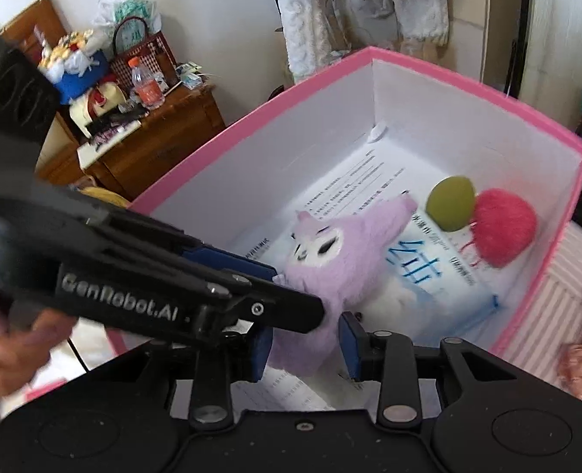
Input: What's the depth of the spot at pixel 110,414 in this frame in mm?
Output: 50 millimeters
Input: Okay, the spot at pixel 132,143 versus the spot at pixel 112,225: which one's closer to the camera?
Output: the spot at pixel 112,225
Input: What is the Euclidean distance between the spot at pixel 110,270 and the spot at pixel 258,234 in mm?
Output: 213 millimeters
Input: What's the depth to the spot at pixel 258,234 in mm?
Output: 286 millimeters
